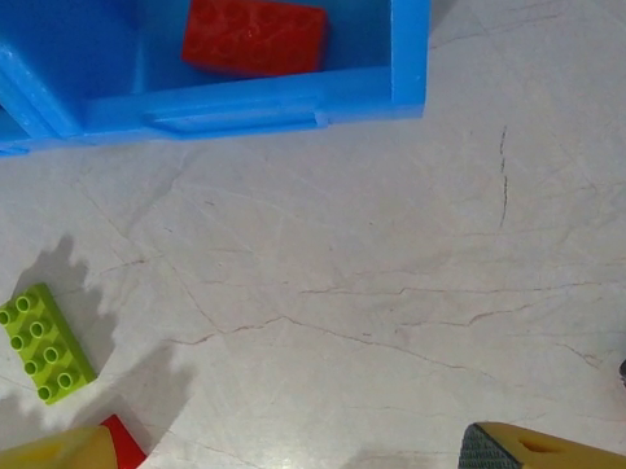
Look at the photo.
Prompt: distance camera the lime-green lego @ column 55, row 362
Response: ~27.8 centimetres

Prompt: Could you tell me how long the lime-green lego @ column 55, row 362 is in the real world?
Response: ~6.0 centimetres

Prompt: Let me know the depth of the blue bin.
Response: ~20.5 centimetres

